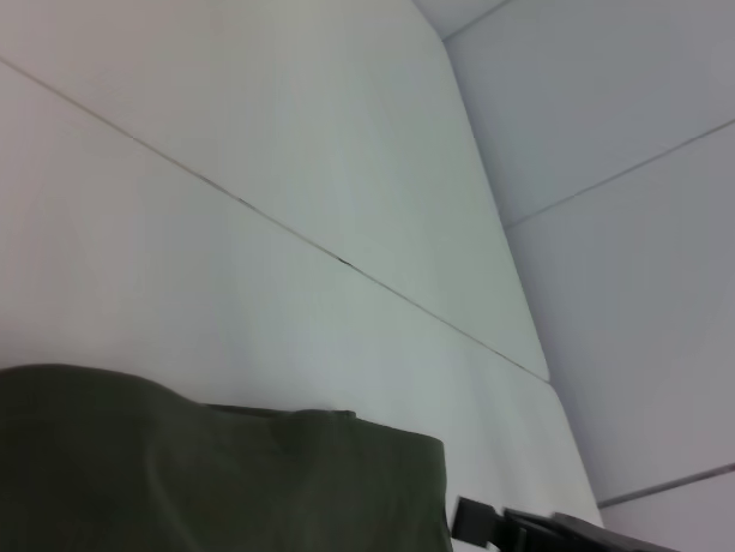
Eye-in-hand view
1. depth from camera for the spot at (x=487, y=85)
about 106.7cm
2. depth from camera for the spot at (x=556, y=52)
about 101.7cm
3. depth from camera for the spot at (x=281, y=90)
about 53.8cm
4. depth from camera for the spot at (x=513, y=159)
about 102.3cm
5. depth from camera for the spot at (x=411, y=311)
about 59.0cm
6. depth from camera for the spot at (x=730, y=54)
about 89.6cm
